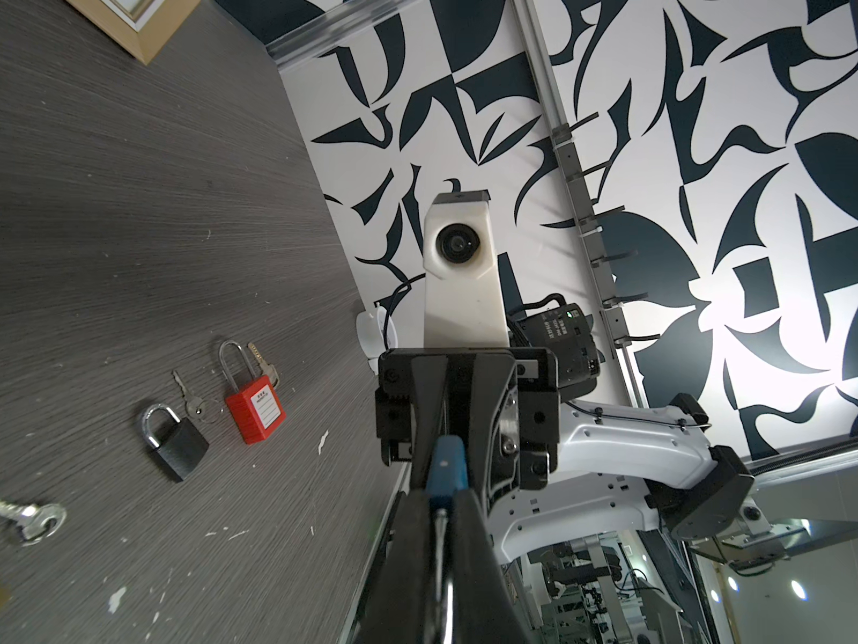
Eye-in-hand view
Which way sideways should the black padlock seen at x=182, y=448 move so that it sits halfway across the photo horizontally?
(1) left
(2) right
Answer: (2) right
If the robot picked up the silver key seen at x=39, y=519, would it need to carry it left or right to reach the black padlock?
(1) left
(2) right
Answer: (2) right
